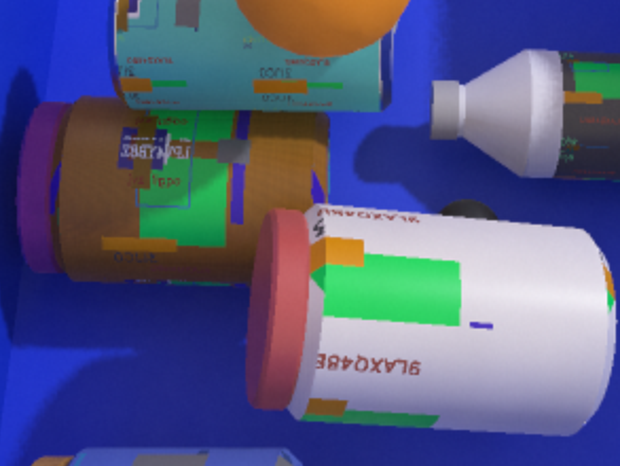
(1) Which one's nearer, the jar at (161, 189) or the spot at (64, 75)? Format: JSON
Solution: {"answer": "jar at (161, 189)"}
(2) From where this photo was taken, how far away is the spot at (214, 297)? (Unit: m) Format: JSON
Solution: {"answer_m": 0.636}
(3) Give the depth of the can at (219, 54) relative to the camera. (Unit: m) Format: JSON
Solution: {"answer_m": 0.537}
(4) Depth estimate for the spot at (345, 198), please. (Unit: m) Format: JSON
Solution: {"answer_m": 0.649}
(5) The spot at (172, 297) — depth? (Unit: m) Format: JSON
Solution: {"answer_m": 0.636}
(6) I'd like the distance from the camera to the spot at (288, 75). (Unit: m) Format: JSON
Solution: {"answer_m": 0.539}
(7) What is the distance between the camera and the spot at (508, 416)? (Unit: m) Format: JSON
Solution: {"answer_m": 0.513}
